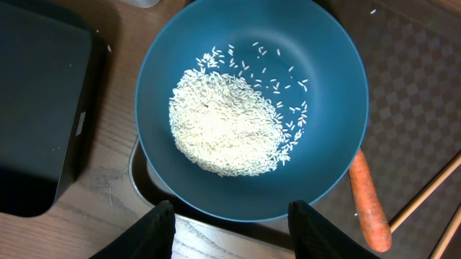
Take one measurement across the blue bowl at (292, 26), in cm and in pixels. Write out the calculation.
Actual span ~ 19.9 cm
Opposite edges: (135, 110), (367, 110)
Apparent span = 367 - 135 = 232 px
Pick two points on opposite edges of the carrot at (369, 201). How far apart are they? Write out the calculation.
Actual span ~ 2.3 cm
Opposite edges: (356, 206), (377, 199)
Apparent span = sqrt((377 - 356)**2 + (206 - 199)**2) = 22 px
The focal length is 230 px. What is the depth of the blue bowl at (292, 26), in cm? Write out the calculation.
Distance from the camera = focal length * actual span / apparent span = 230 * 19.9 / 232 = 19.7 cm
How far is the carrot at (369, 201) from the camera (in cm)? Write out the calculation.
Distance from the camera = focal length * actual span / apparent span = 230 * 2.3 / 22 = 24.0 cm
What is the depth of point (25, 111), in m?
0.230
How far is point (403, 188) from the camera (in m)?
0.276
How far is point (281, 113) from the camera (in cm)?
24.4
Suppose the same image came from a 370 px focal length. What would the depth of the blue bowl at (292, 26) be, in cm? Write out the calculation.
Distance from the camera = focal length * actual span / apparent span = 370 * 19.9 / 232 = 31.7 cm
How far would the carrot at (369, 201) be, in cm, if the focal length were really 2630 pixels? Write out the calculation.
Distance from the camera = focal length * actual span / apparent span = 2630 * 2.3 / 22 = 275.0 cm
